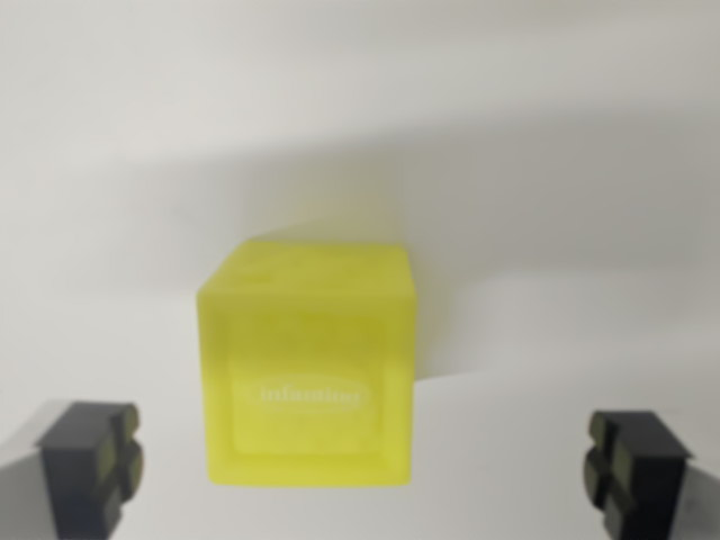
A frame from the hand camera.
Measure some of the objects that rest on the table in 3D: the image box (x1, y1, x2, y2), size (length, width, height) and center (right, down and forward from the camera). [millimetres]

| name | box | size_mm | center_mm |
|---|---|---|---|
| yellow toy block | [198, 241, 416, 487] | [56, 56, 53] | [-14, 24, 174] |

